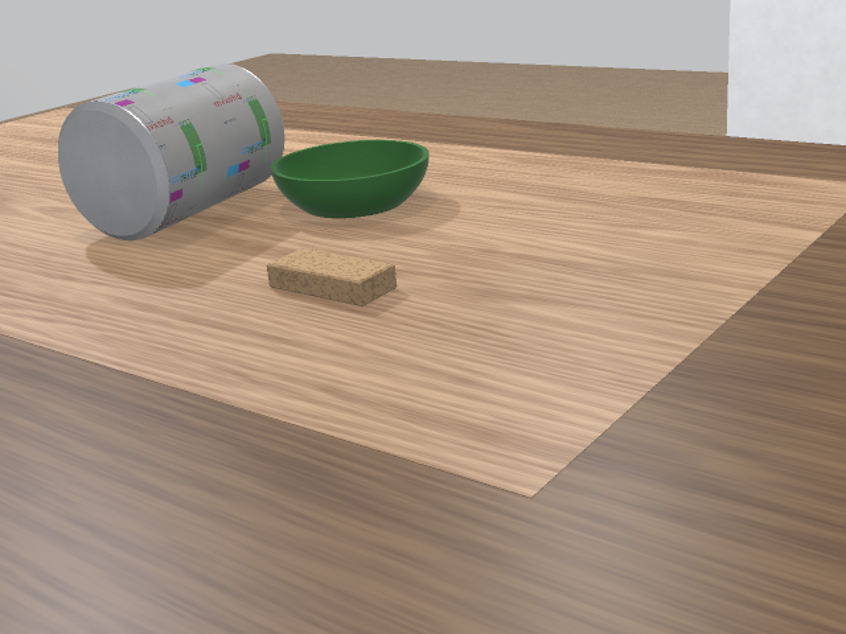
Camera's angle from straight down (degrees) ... 67
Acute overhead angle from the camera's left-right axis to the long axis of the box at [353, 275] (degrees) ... 36
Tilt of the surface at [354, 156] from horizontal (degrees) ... 69
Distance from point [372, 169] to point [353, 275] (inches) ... 7
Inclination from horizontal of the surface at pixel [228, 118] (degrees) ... 64
